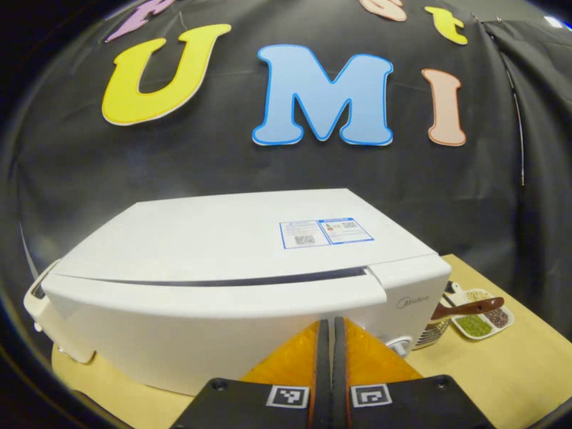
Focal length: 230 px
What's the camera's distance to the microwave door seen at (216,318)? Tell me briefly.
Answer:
The microwave door seen at (216,318) appears at a camera distance of 13.5 cm.
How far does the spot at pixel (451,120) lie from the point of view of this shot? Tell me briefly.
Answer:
The spot at pixel (451,120) sits 53.4 cm from the camera.
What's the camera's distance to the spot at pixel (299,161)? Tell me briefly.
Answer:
Relative to the camera, the spot at pixel (299,161) sits at a depth of 54.3 cm.
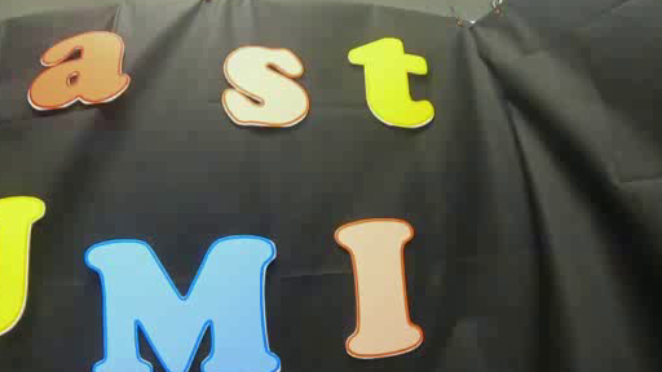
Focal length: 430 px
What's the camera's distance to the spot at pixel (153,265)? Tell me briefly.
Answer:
The spot at pixel (153,265) appears at a camera distance of 67.3 cm.
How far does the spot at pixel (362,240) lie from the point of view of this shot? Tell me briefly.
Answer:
The spot at pixel (362,240) sits 80.8 cm from the camera.
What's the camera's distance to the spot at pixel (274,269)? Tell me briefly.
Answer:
Relative to the camera, the spot at pixel (274,269) sits at a depth of 74.1 cm.
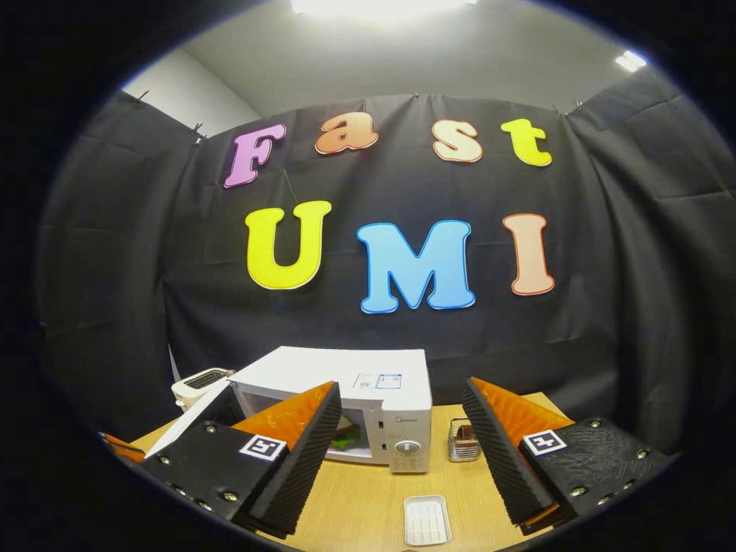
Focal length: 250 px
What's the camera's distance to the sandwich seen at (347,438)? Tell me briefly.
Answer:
The sandwich seen at (347,438) appears at a camera distance of 43.9 cm.
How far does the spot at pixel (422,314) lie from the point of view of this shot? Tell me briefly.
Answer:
The spot at pixel (422,314) sits 70.8 cm from the camera.
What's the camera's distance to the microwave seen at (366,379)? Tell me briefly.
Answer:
Relative to the camera, the microwave seen at (366,379) sits at a depth of 43.6 cm.
